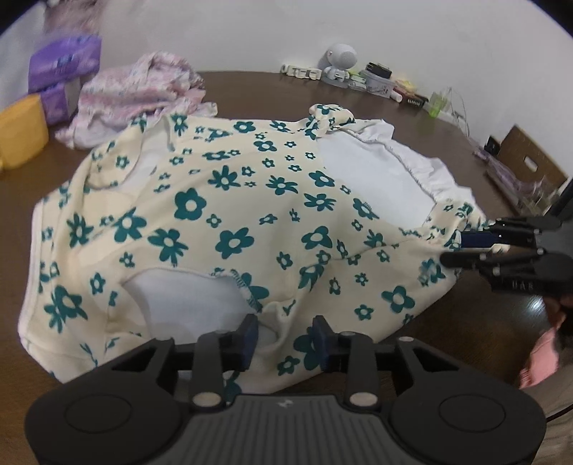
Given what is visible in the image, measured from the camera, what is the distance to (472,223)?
0.289 meters

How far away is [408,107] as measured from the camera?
70.4 cm

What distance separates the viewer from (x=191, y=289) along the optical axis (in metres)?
0.174

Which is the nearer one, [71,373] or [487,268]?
[71,373]

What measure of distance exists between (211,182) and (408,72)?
3.016 feet

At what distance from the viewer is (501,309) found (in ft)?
0.783

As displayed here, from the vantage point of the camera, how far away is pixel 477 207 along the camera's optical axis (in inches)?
13.46

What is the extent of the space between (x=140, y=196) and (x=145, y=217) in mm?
28

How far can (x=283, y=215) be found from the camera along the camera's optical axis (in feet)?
0.746

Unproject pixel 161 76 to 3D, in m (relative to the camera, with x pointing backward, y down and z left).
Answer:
(-0.310, -0.285, 0.194)

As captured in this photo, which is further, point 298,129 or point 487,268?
point 298,129

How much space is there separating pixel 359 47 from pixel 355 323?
0.819m

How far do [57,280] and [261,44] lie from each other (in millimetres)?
694

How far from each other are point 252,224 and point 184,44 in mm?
576

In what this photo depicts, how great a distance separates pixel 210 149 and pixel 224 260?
15.9 centimetres

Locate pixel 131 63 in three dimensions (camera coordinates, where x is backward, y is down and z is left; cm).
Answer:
(-42.4, -46.3, 36.6)

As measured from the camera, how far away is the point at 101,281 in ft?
0.483

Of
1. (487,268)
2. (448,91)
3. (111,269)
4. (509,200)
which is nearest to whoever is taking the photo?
(111,269)

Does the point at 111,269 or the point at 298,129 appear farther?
the point at 298,129

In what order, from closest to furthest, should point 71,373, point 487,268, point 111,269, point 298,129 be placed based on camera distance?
point 71,373, point 111,269, point 487,268, point 298,129

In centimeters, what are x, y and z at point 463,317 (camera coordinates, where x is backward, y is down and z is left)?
(-21.8, 5.9, -17.5)

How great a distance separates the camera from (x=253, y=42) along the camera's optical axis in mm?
510

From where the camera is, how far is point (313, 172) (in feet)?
0.950
